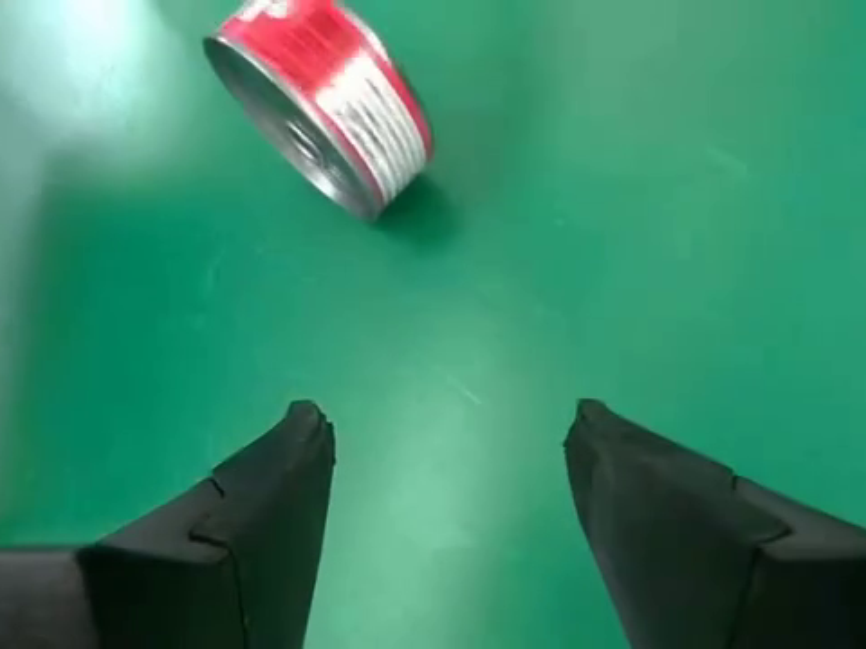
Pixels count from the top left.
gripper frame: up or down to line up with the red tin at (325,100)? up
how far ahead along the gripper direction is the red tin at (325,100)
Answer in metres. 0.092 metres
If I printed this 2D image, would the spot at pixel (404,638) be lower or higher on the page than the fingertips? lower
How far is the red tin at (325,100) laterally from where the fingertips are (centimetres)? 3.1 centimetres to the left
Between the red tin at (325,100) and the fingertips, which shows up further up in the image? the red tin at (325,100)
